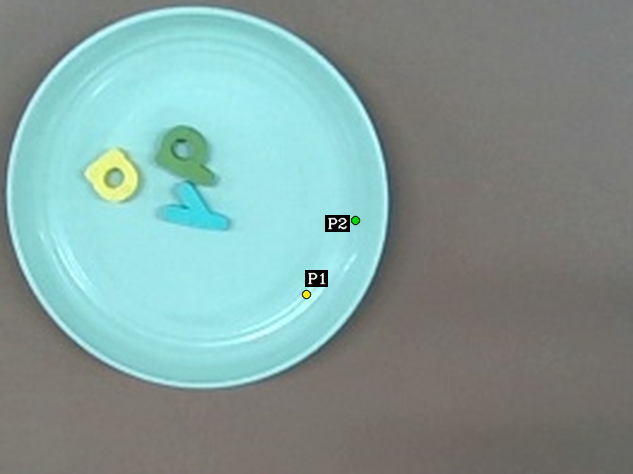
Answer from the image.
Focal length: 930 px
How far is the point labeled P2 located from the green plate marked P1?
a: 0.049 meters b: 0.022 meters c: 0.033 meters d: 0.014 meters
a
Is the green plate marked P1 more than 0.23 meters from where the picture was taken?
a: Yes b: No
a
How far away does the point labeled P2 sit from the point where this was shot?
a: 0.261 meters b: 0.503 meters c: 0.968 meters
b
